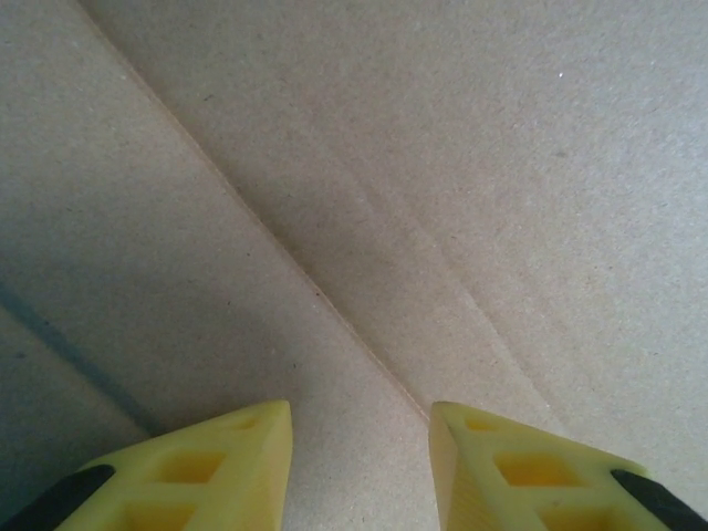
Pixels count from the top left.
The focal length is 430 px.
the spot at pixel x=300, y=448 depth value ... 11 centimetres
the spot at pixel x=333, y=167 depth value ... 11 centimetres
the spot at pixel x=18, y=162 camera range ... 8 centimetres
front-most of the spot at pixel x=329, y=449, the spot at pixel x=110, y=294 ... the spot at pixel x=110, y=294
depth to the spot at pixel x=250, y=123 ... 10 centimetres
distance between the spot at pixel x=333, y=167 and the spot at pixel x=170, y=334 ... 5 centimetres
